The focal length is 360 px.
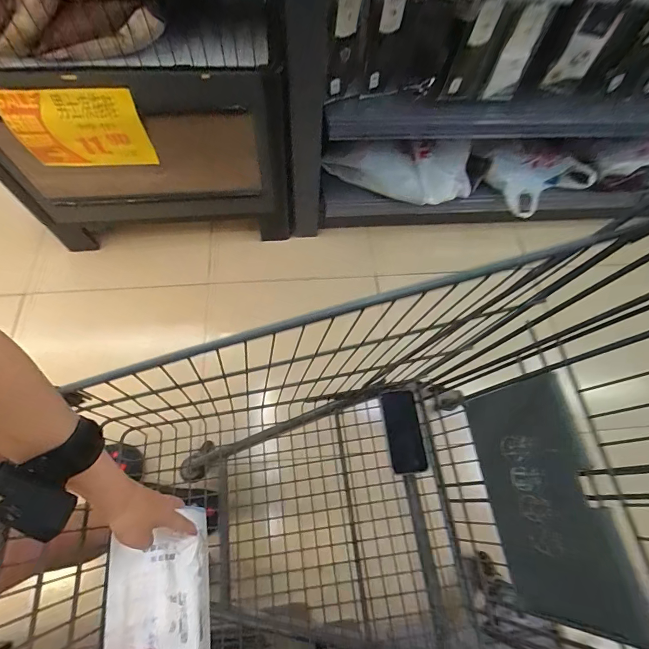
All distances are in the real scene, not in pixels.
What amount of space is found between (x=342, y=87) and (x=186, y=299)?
0.843 meters

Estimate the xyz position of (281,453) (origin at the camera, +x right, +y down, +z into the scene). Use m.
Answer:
(-0.075, 0.226, 0.629)

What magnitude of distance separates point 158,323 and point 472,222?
49.59 inches

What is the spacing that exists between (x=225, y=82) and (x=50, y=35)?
332 mm

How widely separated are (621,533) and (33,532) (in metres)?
0.538

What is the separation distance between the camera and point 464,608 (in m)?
0.556

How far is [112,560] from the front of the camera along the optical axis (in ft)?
1.470

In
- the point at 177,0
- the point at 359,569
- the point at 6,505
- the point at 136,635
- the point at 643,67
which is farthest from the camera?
the point at 643,67

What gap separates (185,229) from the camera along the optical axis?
4.151 ft

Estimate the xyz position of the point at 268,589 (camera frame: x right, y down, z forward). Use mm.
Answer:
(-84, 398, 537)

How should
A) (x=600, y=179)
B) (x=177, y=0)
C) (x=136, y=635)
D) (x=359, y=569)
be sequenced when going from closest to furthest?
(x=136, y=635)
(x=359, y=569)
(x=177, y=0)
(x=600, y=179)

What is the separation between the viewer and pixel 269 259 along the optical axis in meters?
1.356

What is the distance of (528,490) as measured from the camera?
1.480 ft

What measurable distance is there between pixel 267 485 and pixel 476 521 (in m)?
0.332

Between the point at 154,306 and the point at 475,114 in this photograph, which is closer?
the point at 475,114

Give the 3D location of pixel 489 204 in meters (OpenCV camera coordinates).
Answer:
(0.588, -0.430, 1.280)

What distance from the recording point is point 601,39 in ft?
3.182

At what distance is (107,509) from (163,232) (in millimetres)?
1085

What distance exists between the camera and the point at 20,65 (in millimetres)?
720

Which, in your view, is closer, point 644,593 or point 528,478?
point 644,593

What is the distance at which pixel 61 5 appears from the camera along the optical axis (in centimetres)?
66.6

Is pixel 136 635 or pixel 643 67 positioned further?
pixel 643 67

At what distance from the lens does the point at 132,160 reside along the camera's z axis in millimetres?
940
